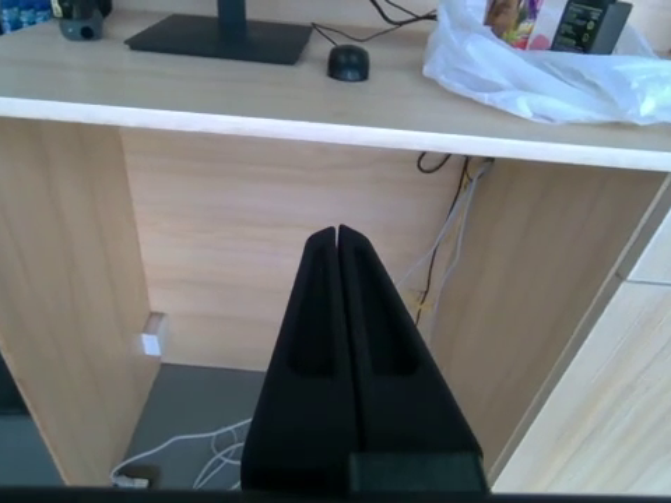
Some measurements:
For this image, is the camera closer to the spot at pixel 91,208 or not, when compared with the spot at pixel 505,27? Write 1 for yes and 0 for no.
0

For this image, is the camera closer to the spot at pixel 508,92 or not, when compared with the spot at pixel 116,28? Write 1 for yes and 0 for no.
1

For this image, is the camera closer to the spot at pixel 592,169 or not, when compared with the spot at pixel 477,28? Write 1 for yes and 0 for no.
0

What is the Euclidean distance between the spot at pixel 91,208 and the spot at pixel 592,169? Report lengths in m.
approximately 0.776 meters

